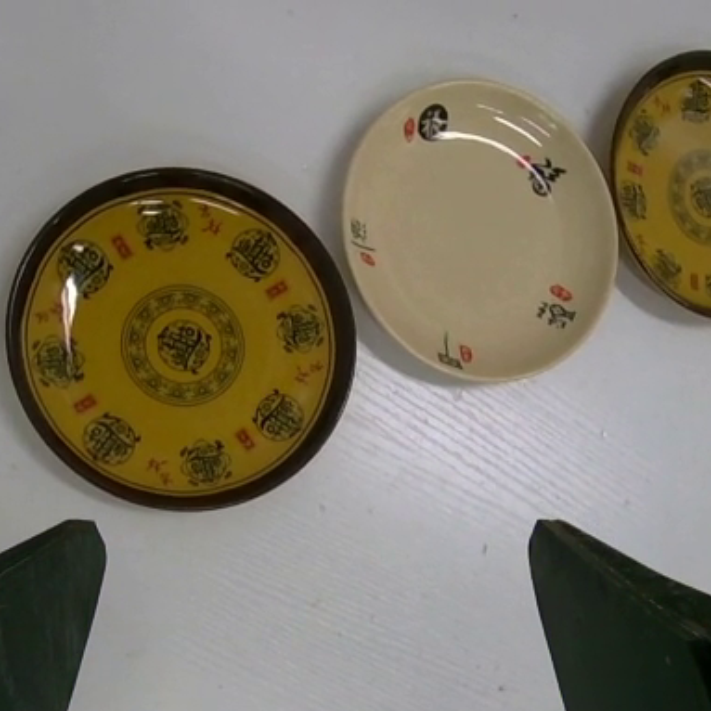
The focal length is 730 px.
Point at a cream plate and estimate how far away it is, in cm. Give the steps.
Position in the image: (479, 229)
Opposite edges: (373, 124), (586, 336)
Size in the image = √((586 − 373)² + (336 − 124)²) = 301 px
Actual size ≈ 14.9 cm
Distance from the camera = focal length × actual size ÷ size in the image = 730 × 14.9 ÷ 301 = 36.1 cm
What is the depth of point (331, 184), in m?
0.349
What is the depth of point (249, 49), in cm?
33.7
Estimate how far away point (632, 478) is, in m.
0.398
